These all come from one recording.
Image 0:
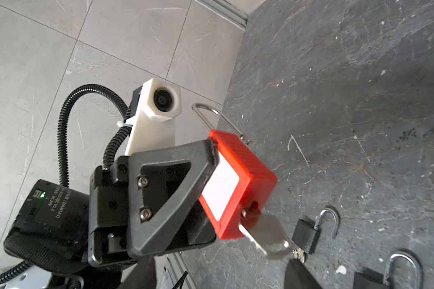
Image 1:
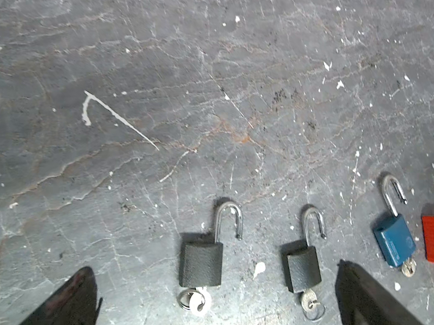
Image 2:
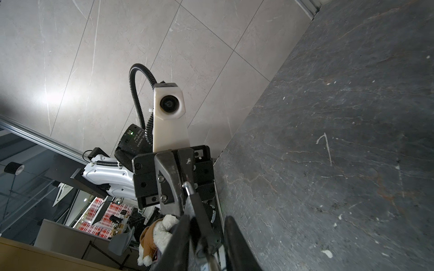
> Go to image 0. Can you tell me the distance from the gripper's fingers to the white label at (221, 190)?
approximately 3.9 centimeters
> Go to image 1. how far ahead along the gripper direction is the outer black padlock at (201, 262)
approximately 8.5 centimeters
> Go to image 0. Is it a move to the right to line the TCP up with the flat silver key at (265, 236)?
yep
